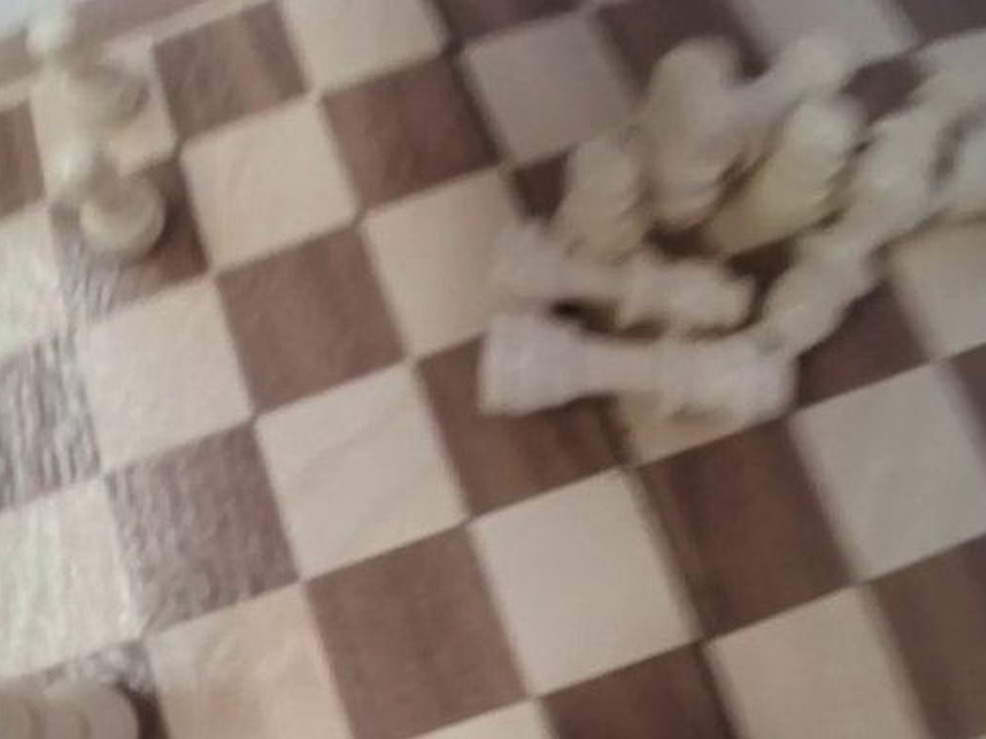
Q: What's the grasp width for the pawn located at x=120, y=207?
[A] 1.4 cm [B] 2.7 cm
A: [A] 1.4 cm
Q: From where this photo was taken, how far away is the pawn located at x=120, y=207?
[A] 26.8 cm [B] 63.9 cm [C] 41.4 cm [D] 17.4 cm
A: [D] 17.4 cm
